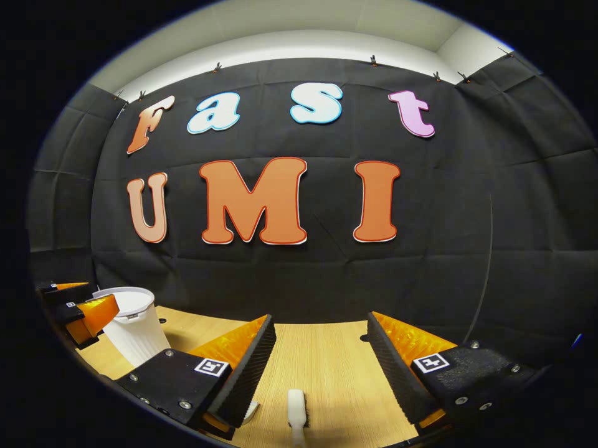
The camera depth at point x=162, y=157 is 63.6 cm.
Comparing point x=194, y=238 and point x=192, y=340, the smaller distance from the camera belongs to point x=192, y=340.
The distance from the camera to point x=156, y=150 is 64.0 cm.
